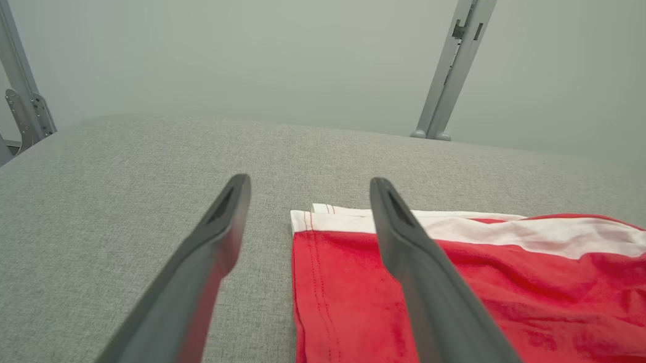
### How far into the scene is the spot at pixel x=337, y=298, counting from the camera?
7.9 inches

### Tell me the distance from the viewpoint to the spot at pixel x=521, y=218.
10.6 inches

### Is the spot at pixel x=90, y=15 located more distant from the camera compared to the spot at pixel x=390, y=355?
yep

### how far the spot at pixel x=90, y=15 from the spot at pixel x=578, y=307
33.9 inches

### How far would I have to move to get from the spot at pixel x=199, y=317 to the spot at pixel x=521, y=218 in a straight line?
11.2 inches

### Report the point-to-point distance between the spot at pixel x=390, y=355 and the spot at pixel x=166, y=306.
6.8 inches

